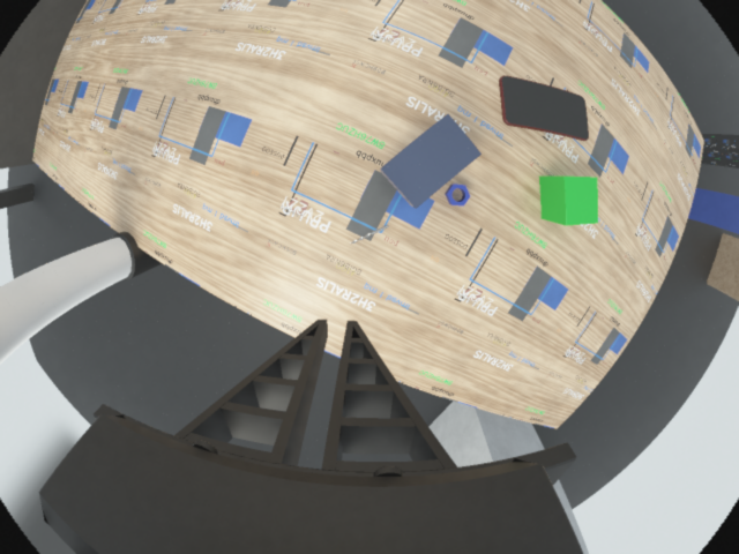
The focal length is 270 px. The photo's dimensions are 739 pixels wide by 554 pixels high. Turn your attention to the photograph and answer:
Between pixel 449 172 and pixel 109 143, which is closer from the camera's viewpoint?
pixel 449 172

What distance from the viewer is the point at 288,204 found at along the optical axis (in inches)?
12.67

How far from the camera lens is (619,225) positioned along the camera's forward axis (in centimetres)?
29.9

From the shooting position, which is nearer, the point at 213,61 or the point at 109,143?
the point at 213,61

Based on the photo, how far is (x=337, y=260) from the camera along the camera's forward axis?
0.34 meters

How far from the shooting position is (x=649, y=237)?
298 mm

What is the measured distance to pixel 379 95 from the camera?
27.2cm

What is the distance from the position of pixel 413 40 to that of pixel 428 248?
27.8 cm

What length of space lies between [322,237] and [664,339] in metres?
2.42

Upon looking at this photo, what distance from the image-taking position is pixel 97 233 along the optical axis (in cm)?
100.1

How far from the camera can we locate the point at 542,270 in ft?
1.09

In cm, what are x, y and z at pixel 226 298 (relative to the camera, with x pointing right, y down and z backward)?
(-21.9, 3.3, -37.1)

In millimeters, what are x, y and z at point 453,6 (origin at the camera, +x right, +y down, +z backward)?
(113, -367, -216)

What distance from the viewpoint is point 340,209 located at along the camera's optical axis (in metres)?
0.32

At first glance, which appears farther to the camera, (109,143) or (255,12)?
(109,143)

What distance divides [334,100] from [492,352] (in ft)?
1.39

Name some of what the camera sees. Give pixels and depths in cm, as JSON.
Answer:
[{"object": "block", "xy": [430, 161], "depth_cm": 24.4}, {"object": "phone", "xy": [543, 107], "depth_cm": 25.1}, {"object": "cube", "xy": [569, 200], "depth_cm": 24.3}, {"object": "nut", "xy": [462, 189], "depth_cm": 29.6}]

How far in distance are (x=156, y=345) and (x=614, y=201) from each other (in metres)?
1.99
